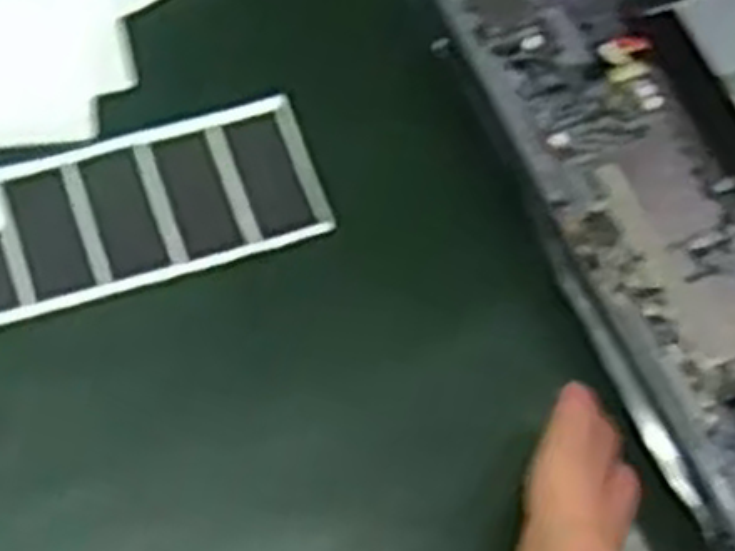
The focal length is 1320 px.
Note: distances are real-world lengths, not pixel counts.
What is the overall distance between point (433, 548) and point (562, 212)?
0.121 m

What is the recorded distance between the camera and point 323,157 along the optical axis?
1.547ft

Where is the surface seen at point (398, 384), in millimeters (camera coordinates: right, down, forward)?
(10, 36, 430)

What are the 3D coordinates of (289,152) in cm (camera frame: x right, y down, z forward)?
(-2.8, -4.4, 47.3)

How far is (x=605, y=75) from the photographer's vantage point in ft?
1.566

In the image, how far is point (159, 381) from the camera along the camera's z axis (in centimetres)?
43.1

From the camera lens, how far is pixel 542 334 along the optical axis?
1.412 ft

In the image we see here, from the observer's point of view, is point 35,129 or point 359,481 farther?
point 35,129

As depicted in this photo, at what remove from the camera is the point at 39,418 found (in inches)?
16.59

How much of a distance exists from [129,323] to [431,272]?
4.07 inches

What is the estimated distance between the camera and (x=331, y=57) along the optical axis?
1.588 ft

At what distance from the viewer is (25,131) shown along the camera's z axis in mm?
466

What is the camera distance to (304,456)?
1.387 ft

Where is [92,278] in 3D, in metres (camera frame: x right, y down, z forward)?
(-0.094, 0.001, 0.444)

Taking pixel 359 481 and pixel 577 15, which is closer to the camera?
pixel 359 481

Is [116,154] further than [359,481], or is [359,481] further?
[116,154]

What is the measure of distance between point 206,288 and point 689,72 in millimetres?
188

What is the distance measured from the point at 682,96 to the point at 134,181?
19.5 centimetres

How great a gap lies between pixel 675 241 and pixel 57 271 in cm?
20.9

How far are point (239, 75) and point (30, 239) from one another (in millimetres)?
98

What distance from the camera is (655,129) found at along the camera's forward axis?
18.46 inches
